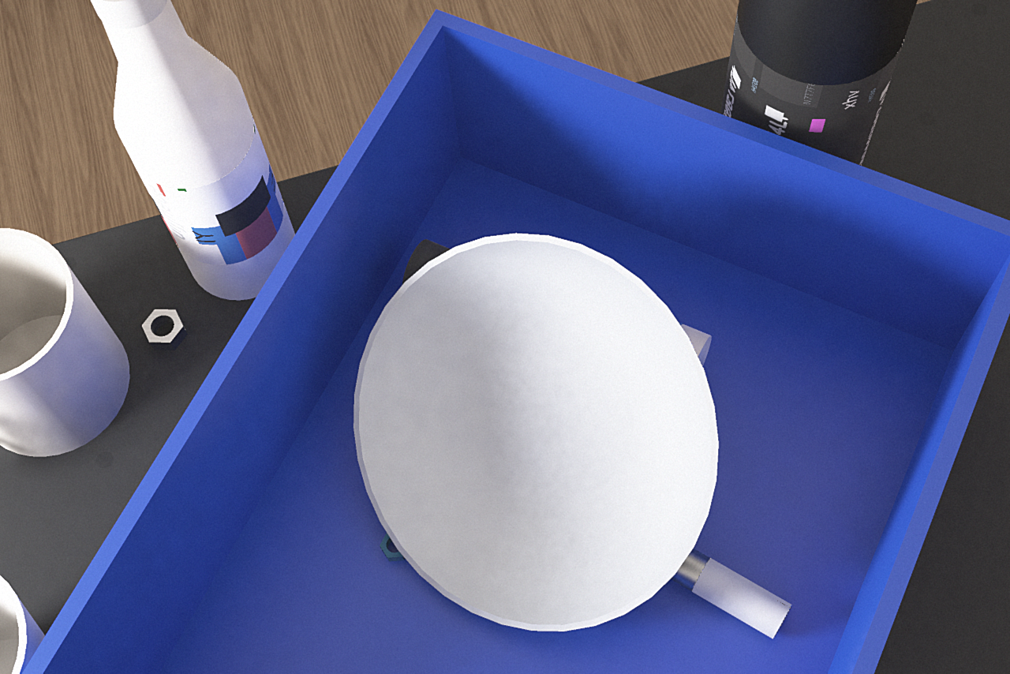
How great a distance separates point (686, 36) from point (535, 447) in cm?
125.9

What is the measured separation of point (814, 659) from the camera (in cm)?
65.7

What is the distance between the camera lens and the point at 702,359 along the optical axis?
0.700 meters

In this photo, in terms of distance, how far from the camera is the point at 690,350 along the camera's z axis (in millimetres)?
599

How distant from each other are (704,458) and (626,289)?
83 mm

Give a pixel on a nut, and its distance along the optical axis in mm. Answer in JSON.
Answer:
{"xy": [157, 323], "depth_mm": 746}

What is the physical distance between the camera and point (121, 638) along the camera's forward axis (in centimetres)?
61.1

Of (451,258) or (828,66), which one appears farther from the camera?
(451,258)

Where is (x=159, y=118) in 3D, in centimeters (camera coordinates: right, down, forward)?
(-15.1, -9.6, 61.4)

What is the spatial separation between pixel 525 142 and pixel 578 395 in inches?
5.88

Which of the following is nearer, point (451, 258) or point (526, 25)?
point (451, 258)

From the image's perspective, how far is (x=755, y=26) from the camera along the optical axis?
613 mm

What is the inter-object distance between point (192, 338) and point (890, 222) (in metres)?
0.363

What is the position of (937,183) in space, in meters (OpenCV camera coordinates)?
(0.237, -0.084, 0.767)

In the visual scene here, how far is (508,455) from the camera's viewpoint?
690 millimetres

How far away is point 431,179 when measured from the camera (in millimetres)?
753

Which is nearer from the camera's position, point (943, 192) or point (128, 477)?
point (128, 477)

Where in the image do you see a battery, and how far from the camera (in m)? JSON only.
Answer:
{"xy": [732, 593], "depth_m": 0.654}

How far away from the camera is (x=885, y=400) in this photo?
711mm
